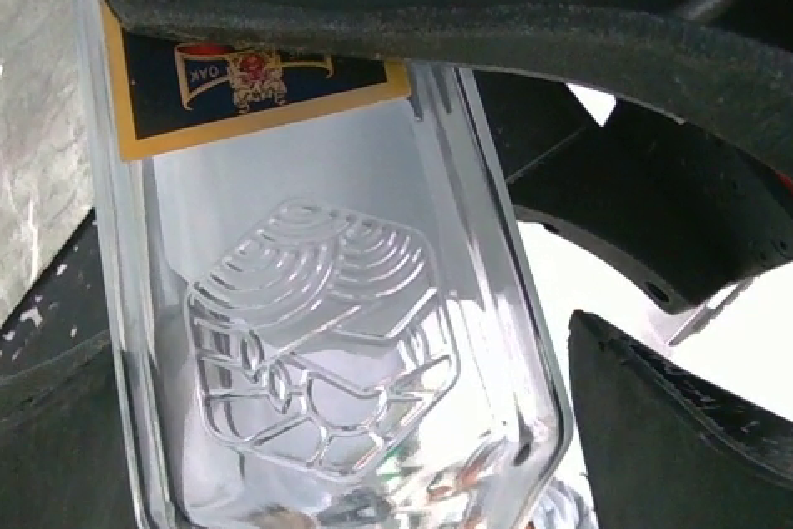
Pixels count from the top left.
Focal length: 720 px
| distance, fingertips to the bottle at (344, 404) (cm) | 5 |
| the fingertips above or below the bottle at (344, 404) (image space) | above |
